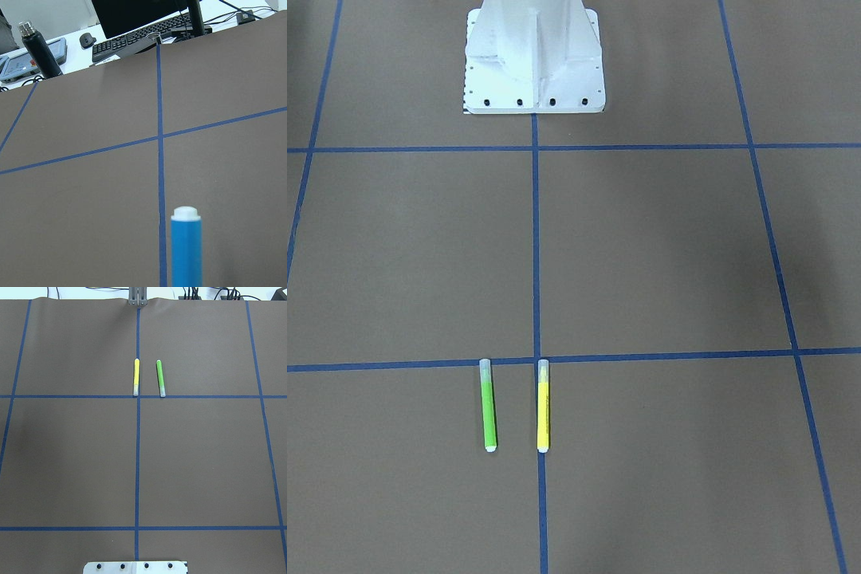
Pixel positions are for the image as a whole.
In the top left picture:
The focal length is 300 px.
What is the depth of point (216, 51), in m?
0.822
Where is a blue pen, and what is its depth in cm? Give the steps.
Pixel: (186, 260)
Endpoints: (171, 259), (201, 258)
Apparent size = sqrt((201 - 171)^2 + (259 - 258)^2) = 30 px
Physical size: about 2.1 cm
Distance = focal length * physical size / apparent size = 300 * 2.1 / 30 = 21.0 cm
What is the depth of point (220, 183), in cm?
48.3
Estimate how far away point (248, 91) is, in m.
0.650
